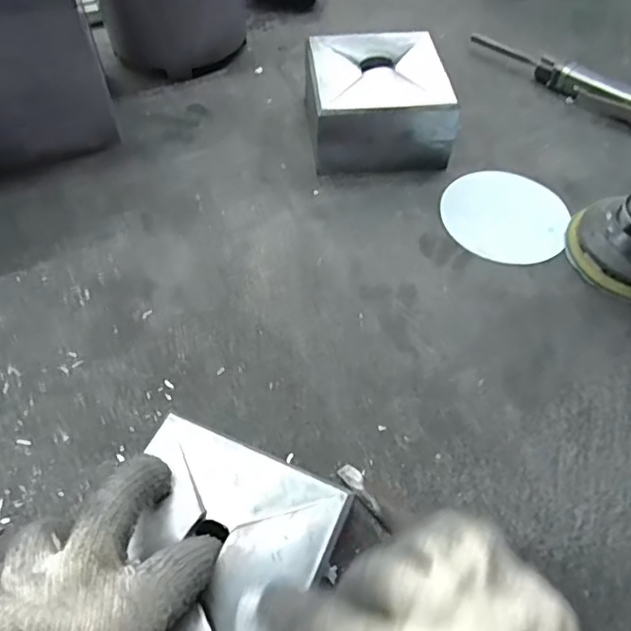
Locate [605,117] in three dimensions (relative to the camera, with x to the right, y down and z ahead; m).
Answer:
(0.315, -0.215, 0.592)

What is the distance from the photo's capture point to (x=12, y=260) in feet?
1.532

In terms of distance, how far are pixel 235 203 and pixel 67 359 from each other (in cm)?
20.2

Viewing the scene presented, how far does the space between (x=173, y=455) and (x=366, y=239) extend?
25.4cm

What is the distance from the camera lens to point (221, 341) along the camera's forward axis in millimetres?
418

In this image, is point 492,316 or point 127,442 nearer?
point 127,442

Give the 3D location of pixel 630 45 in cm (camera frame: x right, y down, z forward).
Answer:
(40.5, -34.7, 69.9)

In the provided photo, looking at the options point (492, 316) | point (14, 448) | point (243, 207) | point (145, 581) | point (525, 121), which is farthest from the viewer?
point (525, 121)

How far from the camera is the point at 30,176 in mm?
534

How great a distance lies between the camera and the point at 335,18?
72.1cm

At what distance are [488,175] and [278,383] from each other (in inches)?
11.73

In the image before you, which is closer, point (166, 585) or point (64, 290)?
point (166, 585)

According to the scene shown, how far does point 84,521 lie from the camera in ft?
0.852

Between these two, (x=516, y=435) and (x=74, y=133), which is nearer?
(x=516, y=435)

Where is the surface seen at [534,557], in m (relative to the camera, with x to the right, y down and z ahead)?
(0.133, 0.148, 0.331)

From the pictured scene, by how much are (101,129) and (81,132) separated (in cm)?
1.9

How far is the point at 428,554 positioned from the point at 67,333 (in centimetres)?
30.9

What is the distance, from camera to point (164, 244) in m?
0.476

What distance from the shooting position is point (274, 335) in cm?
42.1

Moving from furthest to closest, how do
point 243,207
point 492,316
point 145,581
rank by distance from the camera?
point 243,207, point 492,316, point 145,581

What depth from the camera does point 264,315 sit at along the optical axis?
432mm

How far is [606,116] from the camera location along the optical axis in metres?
0.591

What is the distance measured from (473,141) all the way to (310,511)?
42.0 centimetres
